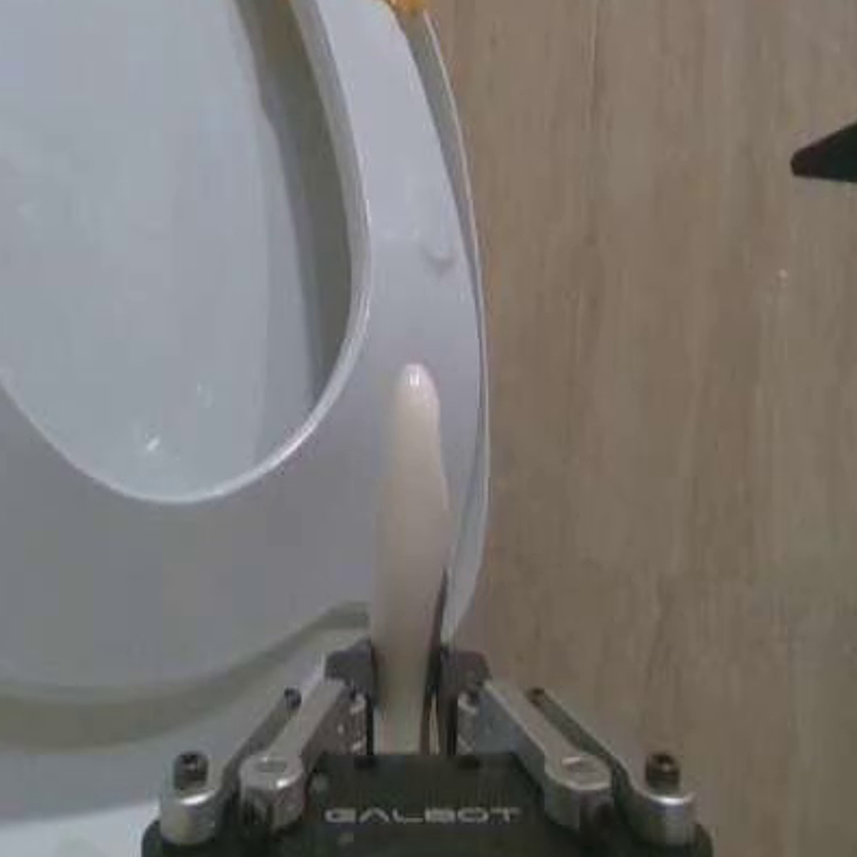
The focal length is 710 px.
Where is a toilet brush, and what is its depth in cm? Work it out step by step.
Position in the image: (408, 528)
Opposite edges: (376, 555), (449, 561)
Size in the image = sqrt((449 - 376)**2 + (561 - 555)**2) = 73 px
True size ~ 2.0 cm
Depth = focal length * true size / size in the image = 710 * 2.0 / 73 = 19.5 cm
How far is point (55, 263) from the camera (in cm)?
32.2
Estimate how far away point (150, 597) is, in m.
0.272
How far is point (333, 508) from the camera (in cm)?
32.5
